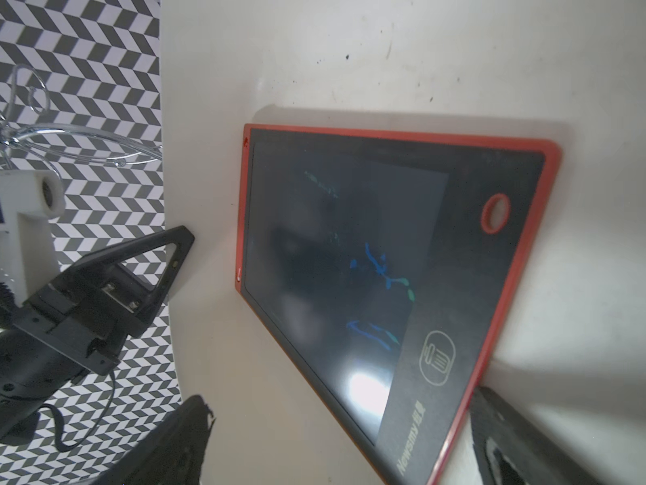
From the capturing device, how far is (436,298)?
11.3cm

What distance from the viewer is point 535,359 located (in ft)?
0.292

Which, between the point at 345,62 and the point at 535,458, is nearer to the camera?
the point at 535,458

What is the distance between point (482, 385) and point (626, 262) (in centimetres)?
5.6

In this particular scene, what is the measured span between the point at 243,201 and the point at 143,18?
0.448 m

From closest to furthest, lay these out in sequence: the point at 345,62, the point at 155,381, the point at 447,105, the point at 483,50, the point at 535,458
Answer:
the point at 535,458 < the point at 483,50 < the point at 447,105 < the point at 345,62 < the point at 155,381

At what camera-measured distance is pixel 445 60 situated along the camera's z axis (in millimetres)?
96

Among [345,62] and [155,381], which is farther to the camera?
[155,381]

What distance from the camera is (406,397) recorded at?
0.128 metres

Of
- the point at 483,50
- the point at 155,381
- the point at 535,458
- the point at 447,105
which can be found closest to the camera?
the point at 535,458

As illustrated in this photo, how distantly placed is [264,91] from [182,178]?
0.099 metres

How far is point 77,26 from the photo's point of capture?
0.419 meters

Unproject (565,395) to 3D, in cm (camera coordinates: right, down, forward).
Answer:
(7.3, 4.3, 8.4)

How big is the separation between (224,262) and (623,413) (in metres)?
0.245

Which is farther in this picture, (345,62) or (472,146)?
(345,62)

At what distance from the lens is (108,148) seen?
1.587 feet

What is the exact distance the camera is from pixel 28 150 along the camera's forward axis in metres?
0.433

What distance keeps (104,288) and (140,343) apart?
0.530 metres

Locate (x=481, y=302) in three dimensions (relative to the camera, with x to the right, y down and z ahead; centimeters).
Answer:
(5.6, 2.0, 9.9)

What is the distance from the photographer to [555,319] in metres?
0.085

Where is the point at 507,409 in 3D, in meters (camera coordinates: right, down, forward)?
(0.055, 0.047, 0.082)

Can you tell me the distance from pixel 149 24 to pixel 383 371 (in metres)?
0.604

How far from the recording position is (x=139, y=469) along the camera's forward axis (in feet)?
0.194
